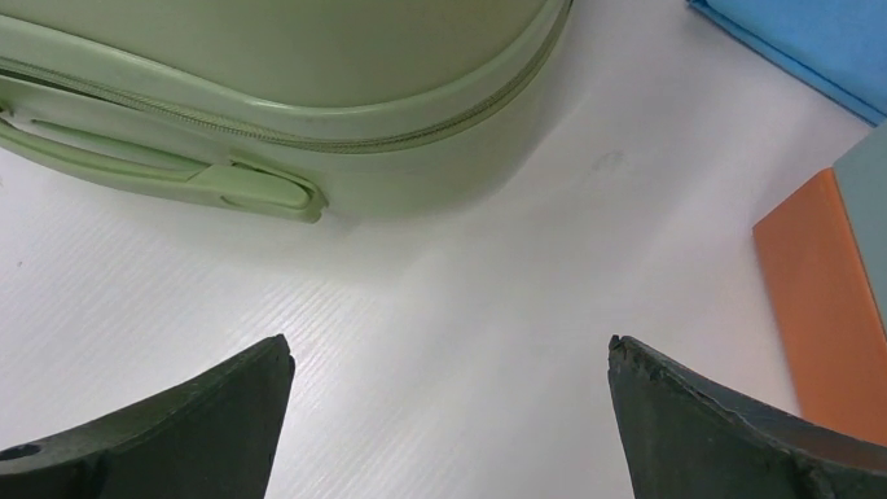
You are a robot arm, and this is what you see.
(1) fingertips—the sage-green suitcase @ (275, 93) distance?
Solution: Around 10.2 cm.
